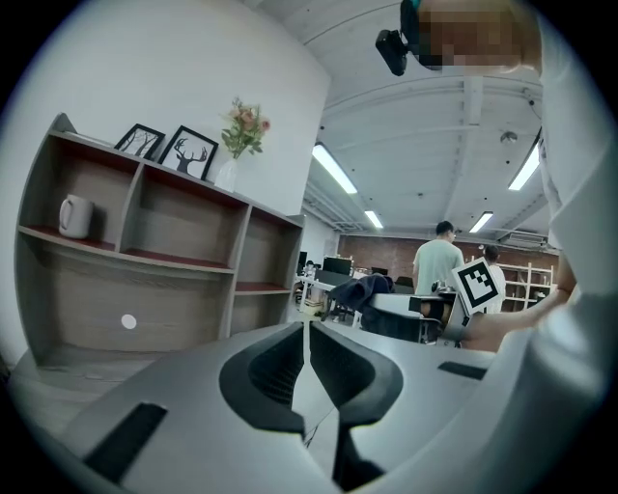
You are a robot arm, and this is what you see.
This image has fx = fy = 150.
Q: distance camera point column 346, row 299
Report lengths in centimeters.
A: 23.2 centimeters.
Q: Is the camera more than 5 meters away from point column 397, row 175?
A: No.
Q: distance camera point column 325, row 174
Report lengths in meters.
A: Its depth is about 2.801 meters.
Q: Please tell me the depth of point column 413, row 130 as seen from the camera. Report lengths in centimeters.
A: Somewhere near 133.2 centimeters.
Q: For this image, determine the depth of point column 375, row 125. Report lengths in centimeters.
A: Point column 375, row 125 sits about 147.2 centimeters away.
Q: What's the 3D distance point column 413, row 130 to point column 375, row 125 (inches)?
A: My estimate is 20.3 inches.
